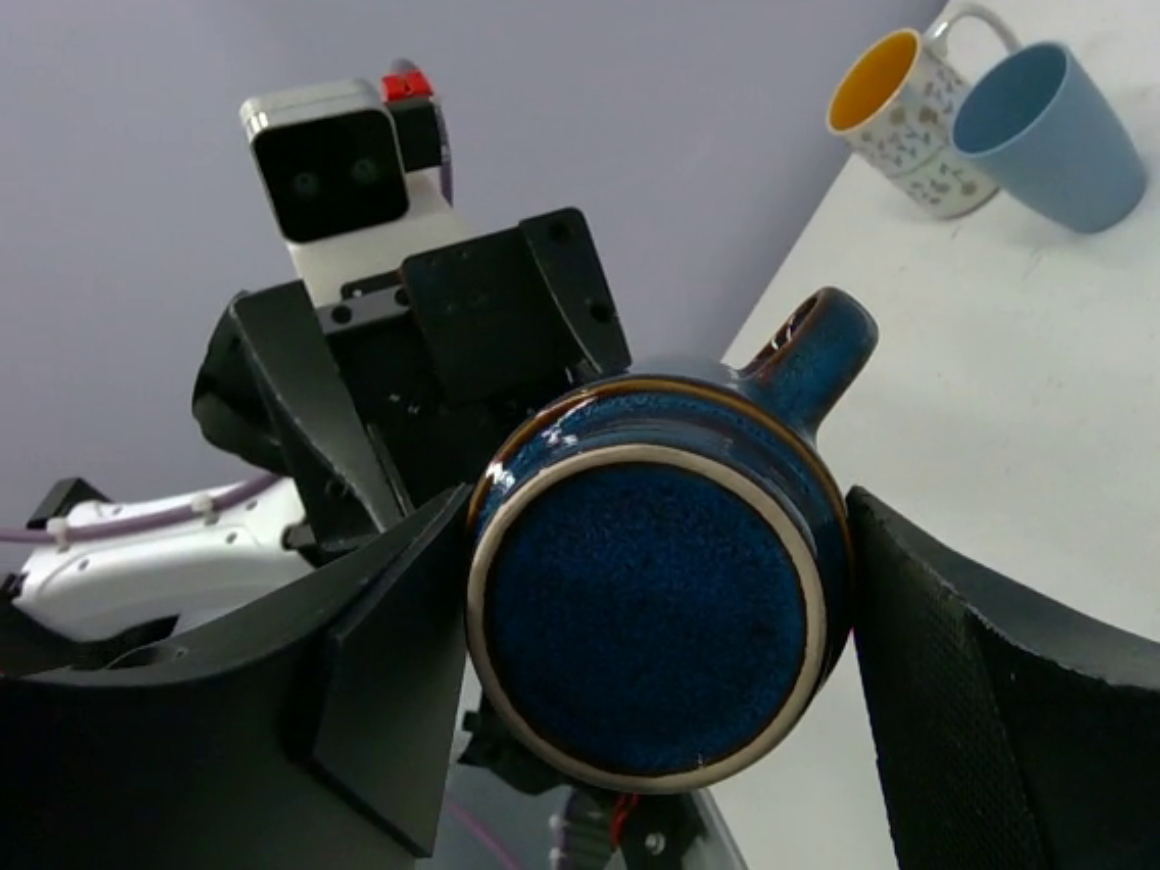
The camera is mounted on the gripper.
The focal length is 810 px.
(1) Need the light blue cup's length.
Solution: 11.8 centimetres
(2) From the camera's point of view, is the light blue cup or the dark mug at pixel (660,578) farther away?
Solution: the light blue cup
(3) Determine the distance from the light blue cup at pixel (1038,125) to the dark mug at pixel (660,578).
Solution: 41.7 centimetres
